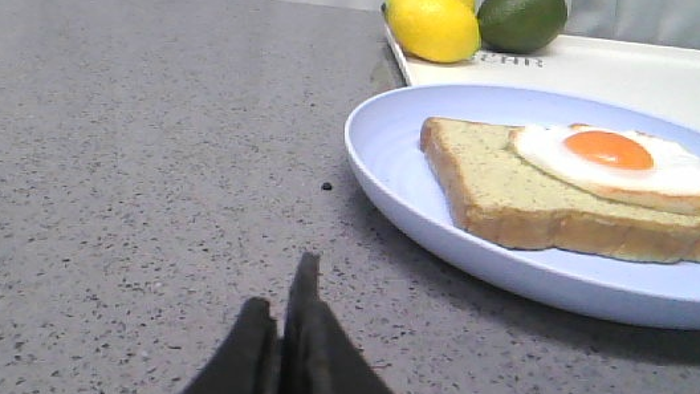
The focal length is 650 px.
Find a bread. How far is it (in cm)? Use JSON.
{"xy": [511, 204], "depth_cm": 27.9}
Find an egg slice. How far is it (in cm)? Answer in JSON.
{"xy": [631, 167], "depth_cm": 30.1}
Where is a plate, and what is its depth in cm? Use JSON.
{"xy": [658, 295], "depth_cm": 21.6}
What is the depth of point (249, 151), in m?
0.36
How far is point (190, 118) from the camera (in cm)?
39.5
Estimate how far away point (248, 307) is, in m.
0.11
